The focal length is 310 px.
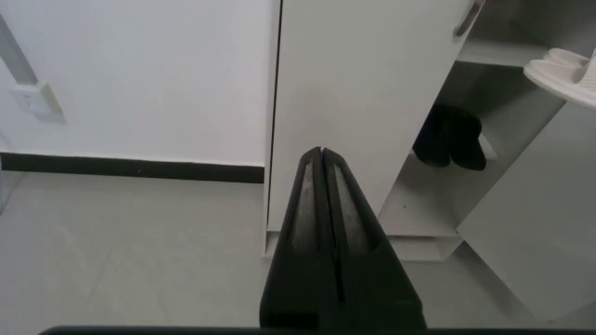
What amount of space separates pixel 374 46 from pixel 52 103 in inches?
29.71

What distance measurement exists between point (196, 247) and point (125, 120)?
36.8cm

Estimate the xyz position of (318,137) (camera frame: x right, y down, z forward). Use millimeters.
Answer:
(33, -51, 475)

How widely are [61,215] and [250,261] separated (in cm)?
51.7

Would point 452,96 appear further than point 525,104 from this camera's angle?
Yes

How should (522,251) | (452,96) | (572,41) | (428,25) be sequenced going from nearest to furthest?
1. (428,25)
2. (572,41)
3. (522,251)
4. (452,96)

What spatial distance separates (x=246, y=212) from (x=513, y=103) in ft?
2.216

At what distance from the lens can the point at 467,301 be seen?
76.5 centimetres

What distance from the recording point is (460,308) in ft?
2.468

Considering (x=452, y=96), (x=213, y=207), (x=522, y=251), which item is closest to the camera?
(x=522, y=251)

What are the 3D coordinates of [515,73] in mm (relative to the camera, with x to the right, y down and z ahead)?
(426, -189, 590)

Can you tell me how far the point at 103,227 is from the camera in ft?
2.594

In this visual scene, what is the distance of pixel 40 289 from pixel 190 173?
427 millimetres

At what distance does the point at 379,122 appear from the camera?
46.4 cm

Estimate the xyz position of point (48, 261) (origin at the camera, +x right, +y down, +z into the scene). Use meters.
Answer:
(-0.586, 0.218, 0.721)

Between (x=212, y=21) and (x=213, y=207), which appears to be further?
(x=213, y=207)

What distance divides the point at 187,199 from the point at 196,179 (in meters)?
0.072

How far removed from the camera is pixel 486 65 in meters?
0.671

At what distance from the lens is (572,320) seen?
2.455ft

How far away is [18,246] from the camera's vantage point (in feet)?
2.431

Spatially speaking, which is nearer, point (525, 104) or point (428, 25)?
point (428, 25)

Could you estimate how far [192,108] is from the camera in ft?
2.465

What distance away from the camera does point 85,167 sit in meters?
0.873
